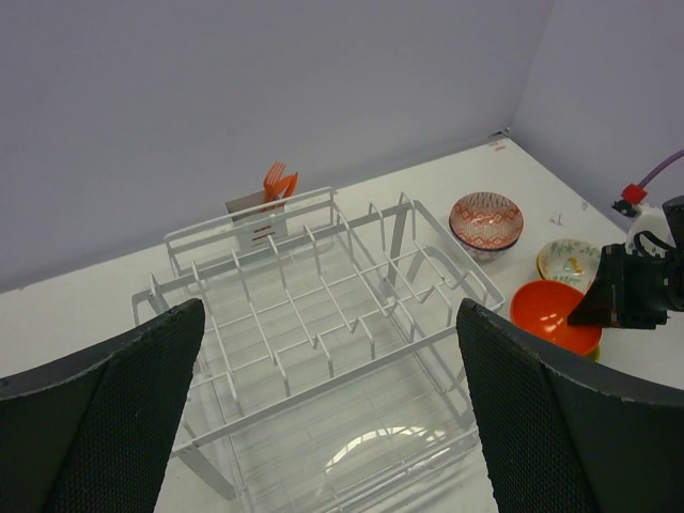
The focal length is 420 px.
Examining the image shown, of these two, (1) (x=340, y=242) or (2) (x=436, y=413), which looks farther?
(1) (x=340, y=242)

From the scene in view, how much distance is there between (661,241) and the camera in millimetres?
457

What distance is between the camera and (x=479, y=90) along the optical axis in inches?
34.07

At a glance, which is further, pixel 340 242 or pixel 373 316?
pixel 340 242

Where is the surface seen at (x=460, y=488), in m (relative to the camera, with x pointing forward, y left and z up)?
(0.488, -0.132, -0.271)

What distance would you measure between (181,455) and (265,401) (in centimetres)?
26.8

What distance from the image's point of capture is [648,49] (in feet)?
2.23

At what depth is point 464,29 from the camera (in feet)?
2.43

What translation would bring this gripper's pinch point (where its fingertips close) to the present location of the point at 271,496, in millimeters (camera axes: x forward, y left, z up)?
(335, 82, -252)

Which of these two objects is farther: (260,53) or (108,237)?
(108,237)

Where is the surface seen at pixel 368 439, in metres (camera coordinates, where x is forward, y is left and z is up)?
(0.526, -0.025, -0.228)

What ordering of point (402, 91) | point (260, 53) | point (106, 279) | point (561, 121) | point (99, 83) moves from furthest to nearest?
1. point (561, 121)
2. point (402, 91)
3. point (106, 279)
4. point (260, 53)
5. point (99, 83)

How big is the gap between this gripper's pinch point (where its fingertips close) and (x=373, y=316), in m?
0.50

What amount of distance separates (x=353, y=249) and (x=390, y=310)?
15.4 centimetres

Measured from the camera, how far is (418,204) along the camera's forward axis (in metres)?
0.46

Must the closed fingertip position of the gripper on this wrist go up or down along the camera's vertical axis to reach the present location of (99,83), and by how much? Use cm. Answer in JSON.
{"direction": "up", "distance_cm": 25.4}

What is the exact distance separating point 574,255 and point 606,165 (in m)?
0.27

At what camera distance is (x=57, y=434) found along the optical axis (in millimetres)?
74

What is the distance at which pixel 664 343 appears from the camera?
0.62 m

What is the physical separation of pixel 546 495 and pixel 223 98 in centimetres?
66.4

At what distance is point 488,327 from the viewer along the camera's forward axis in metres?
0.11

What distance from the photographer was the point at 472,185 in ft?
2.79

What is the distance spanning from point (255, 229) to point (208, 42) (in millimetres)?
265

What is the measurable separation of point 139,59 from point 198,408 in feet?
1.53

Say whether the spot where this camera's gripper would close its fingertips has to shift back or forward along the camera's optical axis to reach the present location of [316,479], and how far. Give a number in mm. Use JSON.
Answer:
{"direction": "forward", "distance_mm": 348}

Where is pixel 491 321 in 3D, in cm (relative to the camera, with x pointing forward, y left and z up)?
(11.4, -3.9, -1.7)

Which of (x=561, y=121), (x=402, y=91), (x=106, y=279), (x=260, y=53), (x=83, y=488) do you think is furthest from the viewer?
(x=561, y=121)
